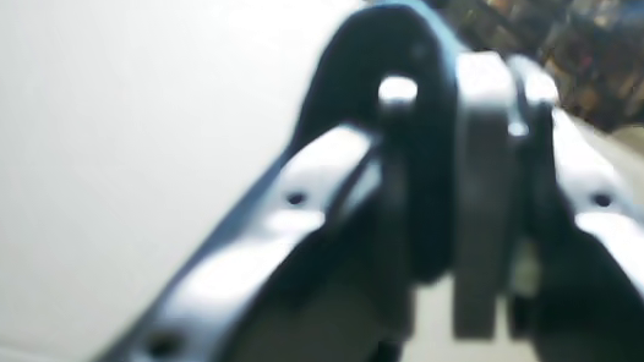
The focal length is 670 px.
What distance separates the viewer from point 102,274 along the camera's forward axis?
534mm

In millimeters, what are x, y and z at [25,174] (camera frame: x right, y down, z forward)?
(-196, -6, 498)

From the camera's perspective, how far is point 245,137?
48.8 centimetres

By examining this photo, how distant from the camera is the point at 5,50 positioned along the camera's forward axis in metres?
0.459

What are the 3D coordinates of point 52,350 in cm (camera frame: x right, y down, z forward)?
(-19.9, 12.7, 56.1)

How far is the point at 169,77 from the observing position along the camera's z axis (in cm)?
46.8

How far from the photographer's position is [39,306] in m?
0.545

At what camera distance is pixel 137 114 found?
0.479m

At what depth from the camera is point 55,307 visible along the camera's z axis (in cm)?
54.6

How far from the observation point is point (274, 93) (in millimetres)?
474

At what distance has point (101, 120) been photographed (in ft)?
1.577
